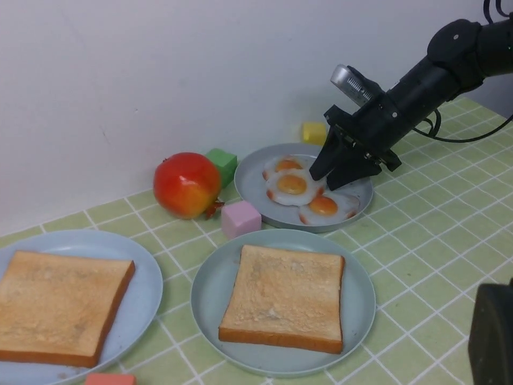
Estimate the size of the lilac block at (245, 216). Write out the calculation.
Actual size ≈ 4.5 cm
Opposite edges: (222, 224), (258, 212)
Apparent size = sqrt((258 - 222)^2 + (224 - 212)^2) = 38 px
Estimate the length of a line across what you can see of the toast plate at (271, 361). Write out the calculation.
Actual size ≈ 19.2 cm
Opposite edges: (191, 303), (375, 303)
Apparent size = 375 - 191 = 184 px
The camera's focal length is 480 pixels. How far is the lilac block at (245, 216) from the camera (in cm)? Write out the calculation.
Depth = focal length * actual size / apparent size = 480 * 4.5 / 38 = 56.8 cm
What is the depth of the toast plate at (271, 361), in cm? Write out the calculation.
Depth = focal length * actual size / apparent size = 480 * 19.2 / 184 = 50.1 cm
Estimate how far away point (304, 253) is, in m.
0.528
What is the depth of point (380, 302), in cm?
54.4
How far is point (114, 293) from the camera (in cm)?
47.2
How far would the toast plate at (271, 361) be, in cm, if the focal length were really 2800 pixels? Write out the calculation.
Depth = focal length * actual size / apparent size = 2800 * 19.2 / 184 = 292.2 cm
